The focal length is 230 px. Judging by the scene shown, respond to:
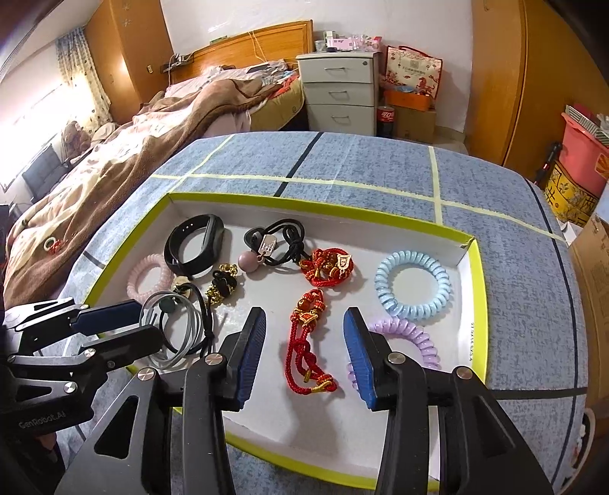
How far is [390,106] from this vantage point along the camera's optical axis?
3.707 feet

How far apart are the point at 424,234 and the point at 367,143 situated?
0.593ft

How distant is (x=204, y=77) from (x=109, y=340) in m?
1.959

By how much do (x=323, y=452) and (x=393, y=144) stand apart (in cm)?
31.7

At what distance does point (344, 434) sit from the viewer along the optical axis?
0.316 ft

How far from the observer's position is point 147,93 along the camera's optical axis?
1.371m

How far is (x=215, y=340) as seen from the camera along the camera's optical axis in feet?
0.457

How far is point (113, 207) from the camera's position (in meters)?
0.430

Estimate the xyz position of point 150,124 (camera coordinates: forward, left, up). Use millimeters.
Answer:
(881, 790, 680)

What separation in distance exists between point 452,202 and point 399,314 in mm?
136

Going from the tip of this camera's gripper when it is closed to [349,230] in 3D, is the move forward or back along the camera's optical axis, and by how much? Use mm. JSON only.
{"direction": "forward", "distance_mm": 34}

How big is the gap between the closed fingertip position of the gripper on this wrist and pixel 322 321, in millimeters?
15

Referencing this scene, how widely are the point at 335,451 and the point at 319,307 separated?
0.086 m

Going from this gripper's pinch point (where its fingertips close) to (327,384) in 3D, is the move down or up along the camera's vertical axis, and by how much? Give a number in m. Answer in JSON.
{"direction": "down", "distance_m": 0.030}

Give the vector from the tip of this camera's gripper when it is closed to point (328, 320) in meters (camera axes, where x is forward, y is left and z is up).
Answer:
(0.010, -0.014, -0.003)

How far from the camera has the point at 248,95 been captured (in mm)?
946

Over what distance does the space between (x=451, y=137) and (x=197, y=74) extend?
2116 millimetres

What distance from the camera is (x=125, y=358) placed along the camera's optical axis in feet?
0.291

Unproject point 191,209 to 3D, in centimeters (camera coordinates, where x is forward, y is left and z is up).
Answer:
(21.2, 11.1, 4.6)

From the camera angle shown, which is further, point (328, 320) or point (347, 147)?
point (347, 147)

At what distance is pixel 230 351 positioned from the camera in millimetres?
85

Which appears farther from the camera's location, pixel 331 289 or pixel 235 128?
pixel 235 128

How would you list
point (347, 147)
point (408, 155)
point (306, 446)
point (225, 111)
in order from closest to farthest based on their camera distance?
point (306, 446), point (408, 155), point (347, 147), point (225, 111)

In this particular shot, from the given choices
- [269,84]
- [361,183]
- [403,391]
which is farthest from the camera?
[269,84]

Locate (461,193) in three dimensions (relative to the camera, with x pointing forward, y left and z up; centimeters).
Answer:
(19.5, -16.3, 6.4)

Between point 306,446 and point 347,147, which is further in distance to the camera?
point 347,147

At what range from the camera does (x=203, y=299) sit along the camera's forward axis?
0.161m
